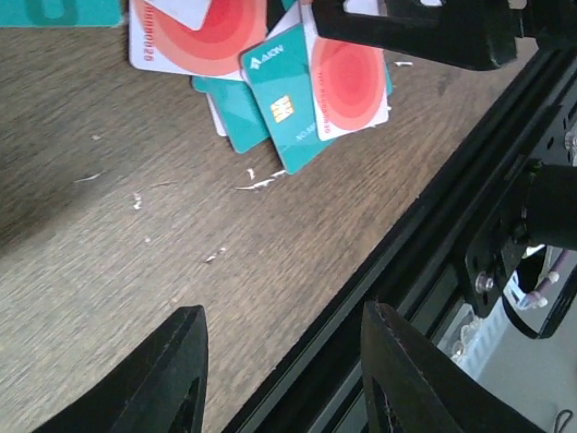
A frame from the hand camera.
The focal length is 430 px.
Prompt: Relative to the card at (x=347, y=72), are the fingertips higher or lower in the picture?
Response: lower

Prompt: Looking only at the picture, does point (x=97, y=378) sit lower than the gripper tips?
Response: yes

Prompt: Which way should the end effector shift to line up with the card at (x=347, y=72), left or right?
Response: right

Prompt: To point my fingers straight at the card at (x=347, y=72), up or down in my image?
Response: up

